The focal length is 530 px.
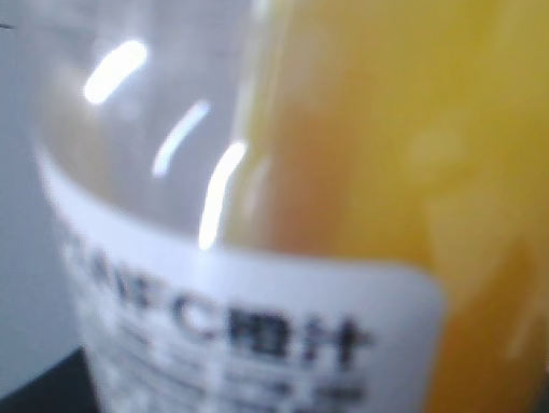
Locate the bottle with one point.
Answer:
(370, 146)

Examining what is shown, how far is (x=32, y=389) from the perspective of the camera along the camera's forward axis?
3.00 inches

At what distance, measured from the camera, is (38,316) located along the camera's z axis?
41.5 cm

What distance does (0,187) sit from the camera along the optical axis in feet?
1.425

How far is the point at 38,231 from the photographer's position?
430 mm

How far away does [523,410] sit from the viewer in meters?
0.070

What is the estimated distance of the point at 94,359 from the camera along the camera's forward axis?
0.085m

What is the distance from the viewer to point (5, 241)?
42.4 cm

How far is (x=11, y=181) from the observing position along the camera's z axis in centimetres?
43.6

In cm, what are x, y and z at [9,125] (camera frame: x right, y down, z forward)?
(-22.2, -6.8, 44.7)

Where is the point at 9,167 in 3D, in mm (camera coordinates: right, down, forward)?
(-216, -32, 439)
